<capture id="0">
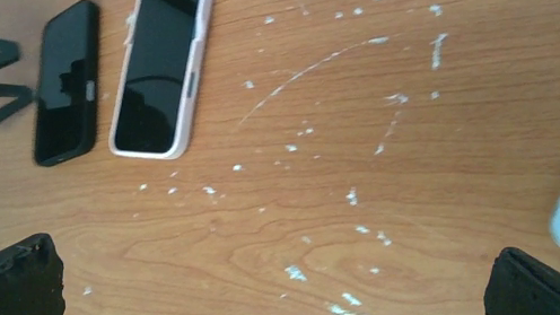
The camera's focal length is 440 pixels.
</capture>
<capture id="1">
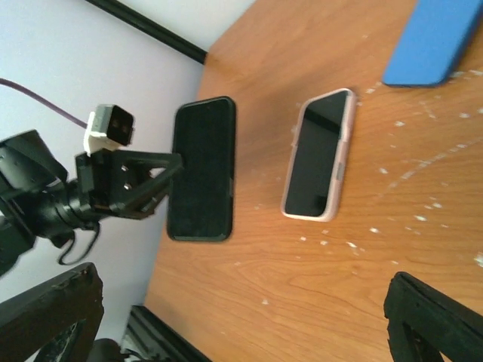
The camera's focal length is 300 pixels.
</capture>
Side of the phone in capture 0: left.
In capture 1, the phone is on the right.
